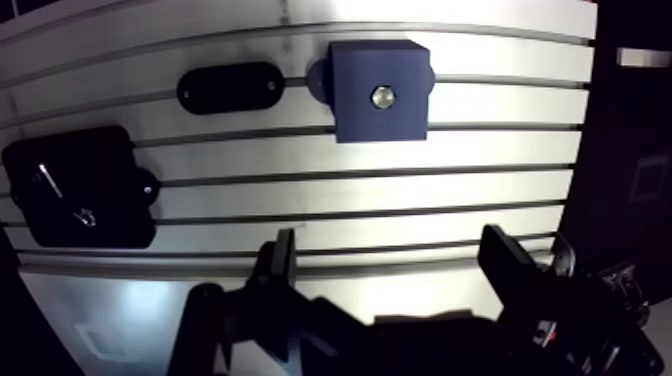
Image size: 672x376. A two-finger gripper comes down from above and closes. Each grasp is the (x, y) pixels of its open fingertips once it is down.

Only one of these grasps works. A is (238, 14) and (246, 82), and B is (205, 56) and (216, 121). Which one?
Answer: B

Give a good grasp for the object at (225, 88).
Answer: [[224, 54], [239, 118]]

